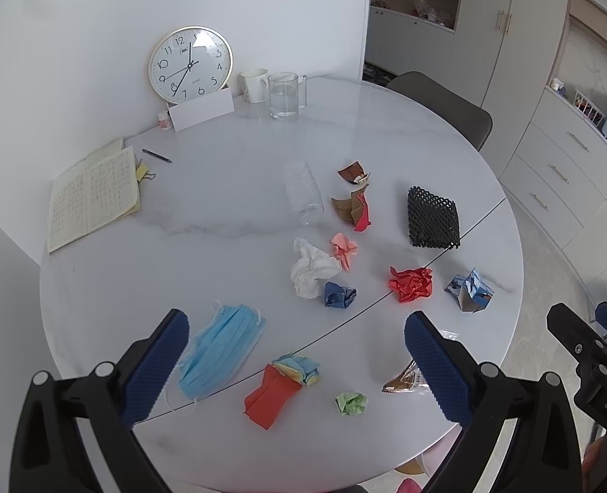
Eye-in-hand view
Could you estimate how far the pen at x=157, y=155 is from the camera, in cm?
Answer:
approx. 60.7 centimetres
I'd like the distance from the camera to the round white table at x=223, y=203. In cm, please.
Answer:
approx. 51.0 centimetres
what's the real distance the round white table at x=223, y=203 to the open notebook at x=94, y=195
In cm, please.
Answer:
approx. 35.4 centimetres
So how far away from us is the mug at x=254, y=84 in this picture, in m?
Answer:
approx. 0.691 metres
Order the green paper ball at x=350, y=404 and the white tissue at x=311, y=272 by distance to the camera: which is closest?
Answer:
the green paper ball
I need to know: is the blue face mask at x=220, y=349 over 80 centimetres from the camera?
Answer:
no
